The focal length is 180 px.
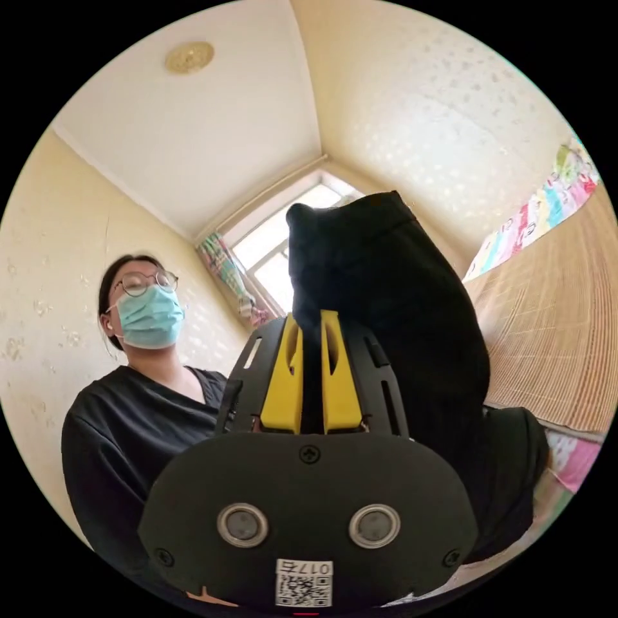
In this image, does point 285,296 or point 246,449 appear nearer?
point 246,449

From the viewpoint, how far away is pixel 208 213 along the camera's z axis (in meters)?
2.06

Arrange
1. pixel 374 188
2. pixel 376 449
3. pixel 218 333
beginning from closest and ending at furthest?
1. pixel 376 449
2. pixel 218 333
3. pixel 374 188

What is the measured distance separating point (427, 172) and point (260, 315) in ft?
7.31

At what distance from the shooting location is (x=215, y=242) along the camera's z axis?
2.05m

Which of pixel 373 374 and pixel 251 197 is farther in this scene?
pixel 251 197

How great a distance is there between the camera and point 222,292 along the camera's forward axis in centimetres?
192.1

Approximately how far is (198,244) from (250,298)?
4.375 ft

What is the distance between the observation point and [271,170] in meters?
2.06

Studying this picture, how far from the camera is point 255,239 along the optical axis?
2.35 meters

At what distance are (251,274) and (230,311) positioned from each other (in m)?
0.65

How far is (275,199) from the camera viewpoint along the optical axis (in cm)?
221.0

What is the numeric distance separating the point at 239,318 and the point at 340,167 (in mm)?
2491

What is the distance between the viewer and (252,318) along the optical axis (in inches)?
68.87

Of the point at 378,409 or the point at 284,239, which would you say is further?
the point at 284,239

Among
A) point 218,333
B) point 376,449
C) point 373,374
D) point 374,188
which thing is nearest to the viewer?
point 376,449

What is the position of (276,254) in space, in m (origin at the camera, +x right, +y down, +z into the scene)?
(-0.423, -0.770, 2.206)

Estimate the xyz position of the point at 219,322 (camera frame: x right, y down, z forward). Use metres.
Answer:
(-0.758, 0.060, 1.401)

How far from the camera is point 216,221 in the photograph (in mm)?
2190

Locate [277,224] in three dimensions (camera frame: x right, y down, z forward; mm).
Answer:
(-455, -1262, 2328)

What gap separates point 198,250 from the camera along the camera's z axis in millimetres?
2127

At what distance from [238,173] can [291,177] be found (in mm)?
759

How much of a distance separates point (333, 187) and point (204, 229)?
1990mm
